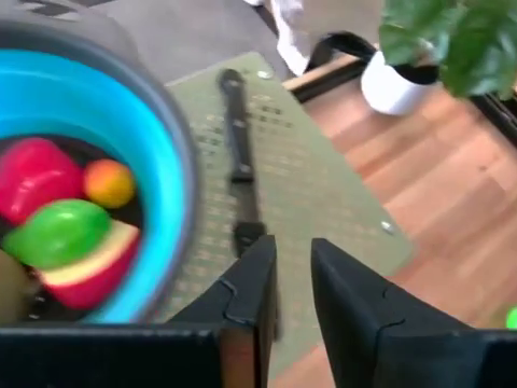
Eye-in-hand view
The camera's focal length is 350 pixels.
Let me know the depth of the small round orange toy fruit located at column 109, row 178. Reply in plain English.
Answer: The small round orange toy fruit located at column 109, row 178 appears at a camera distance of 220 millimetres.
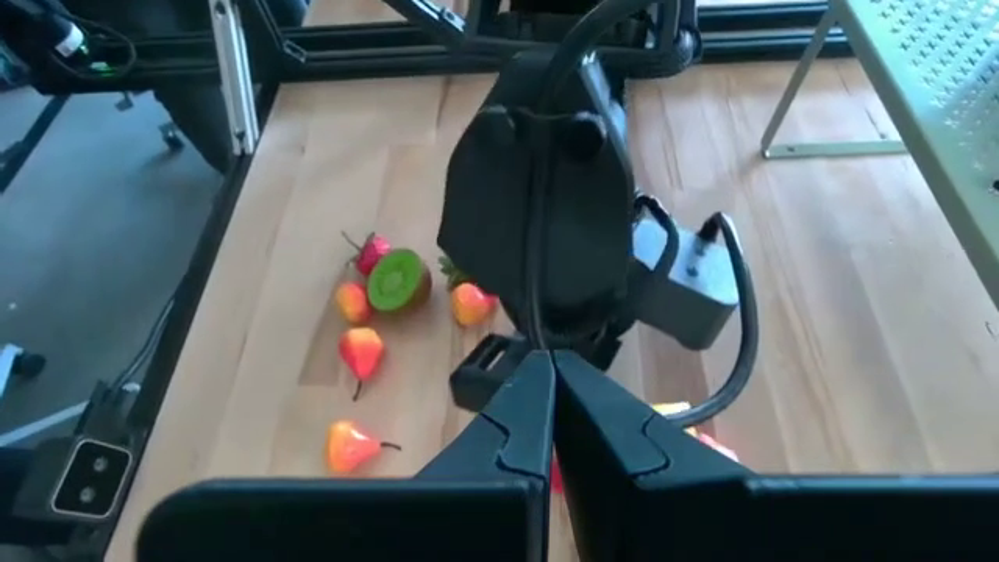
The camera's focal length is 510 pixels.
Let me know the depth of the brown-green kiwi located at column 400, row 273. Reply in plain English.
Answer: The brown-green kiwi located at column 400, row 273 appears at a camera distance of 381 millimetres.
